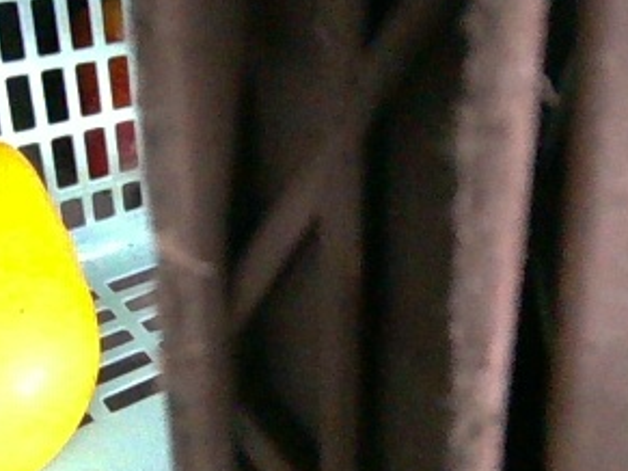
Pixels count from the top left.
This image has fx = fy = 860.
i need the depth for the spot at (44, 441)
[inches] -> 9.8
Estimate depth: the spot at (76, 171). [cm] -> 32.7
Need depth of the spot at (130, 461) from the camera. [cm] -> 26.1
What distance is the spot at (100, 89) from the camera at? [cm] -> 32.2
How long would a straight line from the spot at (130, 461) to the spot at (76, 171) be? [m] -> 0.118
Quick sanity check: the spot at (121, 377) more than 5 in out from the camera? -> Yes.
